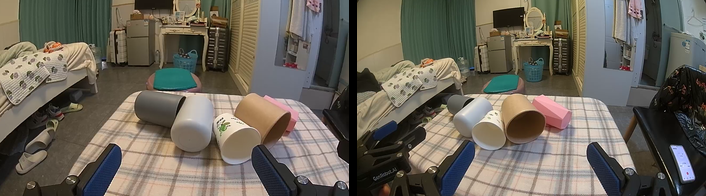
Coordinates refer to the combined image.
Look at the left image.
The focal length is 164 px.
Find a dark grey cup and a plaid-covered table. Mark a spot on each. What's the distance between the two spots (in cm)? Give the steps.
Dark grey cup: at (157, 108), depth ≈ 32.2 cm
Plaid-covered table: at (165, 183), depth ≈ 21.8 cm
Difference in the image plane ≈ 11.1 cm
Depth difference = 32.2 − 21.8 = 10.4 cm
Straight-line distance = √(difference in the image plane² + depth difference²) = √(11.1² + 10.4²) = 15.2 cm
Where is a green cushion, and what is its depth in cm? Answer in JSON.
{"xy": [174, 80], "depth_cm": 74.8}
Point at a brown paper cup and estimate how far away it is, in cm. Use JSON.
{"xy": [263, 120], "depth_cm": 25.5}
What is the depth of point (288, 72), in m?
1.330
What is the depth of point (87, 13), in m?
2.681
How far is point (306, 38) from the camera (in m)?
1.122
